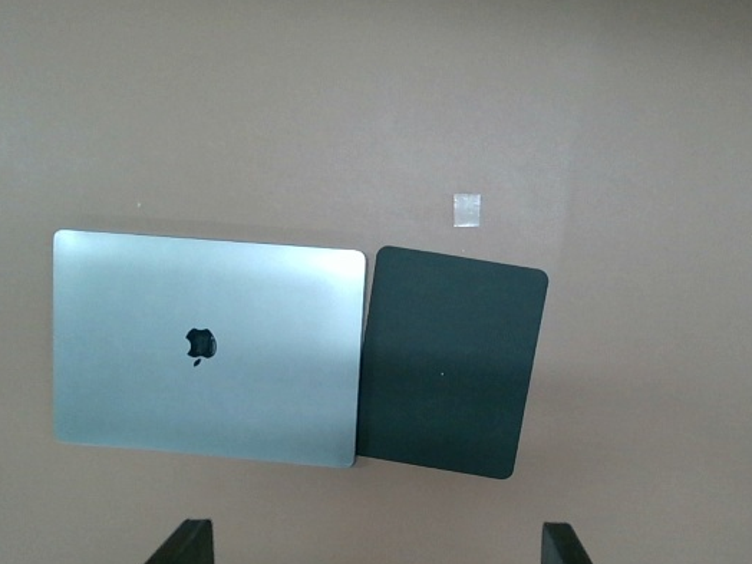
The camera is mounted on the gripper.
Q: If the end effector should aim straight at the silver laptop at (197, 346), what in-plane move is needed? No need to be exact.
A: 20 centimetres to the left / 1 centimetre up
